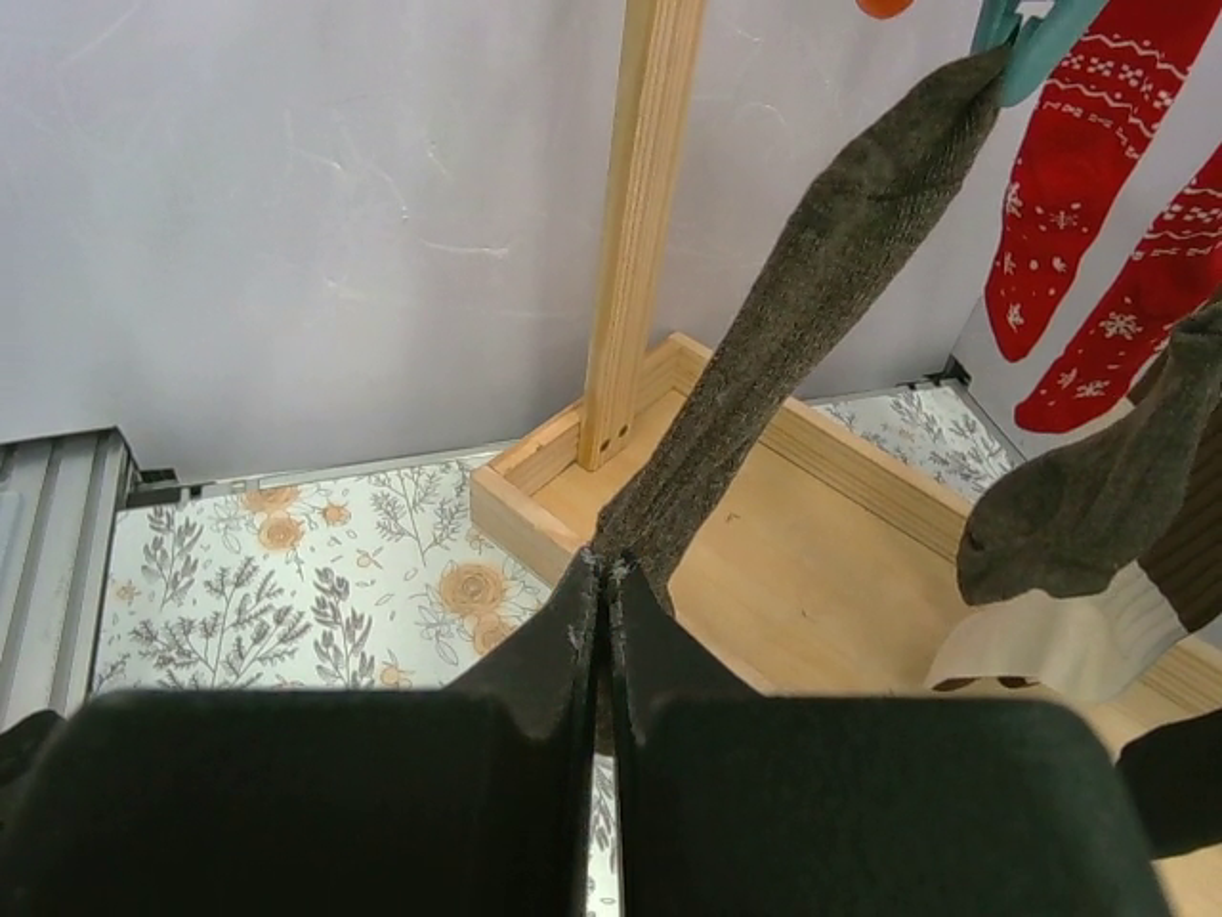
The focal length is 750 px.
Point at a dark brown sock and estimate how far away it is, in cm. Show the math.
Location: (871, 209)
Opposite edges: (620, 551), (982, 54)
Apparent span = √((982 - 620)² + (551 - 54)²) = 615 px
Actual span ≈ 10.3 cm
Distance from the camera = focal length × actual span / apparent span = 750 × 10.3 / 615 = 12.6 cm
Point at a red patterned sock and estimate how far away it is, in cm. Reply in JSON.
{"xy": [1173, 272], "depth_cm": 35.3}
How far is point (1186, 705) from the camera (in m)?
0.501
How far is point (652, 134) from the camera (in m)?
0.392
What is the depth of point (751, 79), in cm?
49.3
